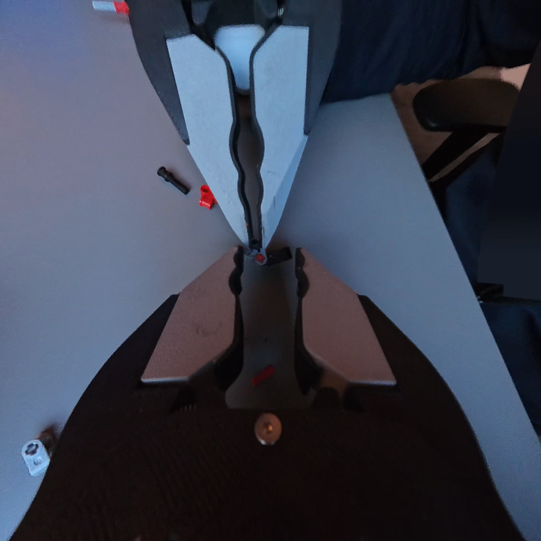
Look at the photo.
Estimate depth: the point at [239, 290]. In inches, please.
4.6 in
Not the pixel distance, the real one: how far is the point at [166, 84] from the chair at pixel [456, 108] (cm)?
42.7 cm
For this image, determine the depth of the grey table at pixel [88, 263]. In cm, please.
13.8 cm
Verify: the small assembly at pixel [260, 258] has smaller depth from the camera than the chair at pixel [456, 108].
Yep
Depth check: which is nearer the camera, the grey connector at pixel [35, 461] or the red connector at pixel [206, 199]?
The grey connector
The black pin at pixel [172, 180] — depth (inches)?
6.4 in
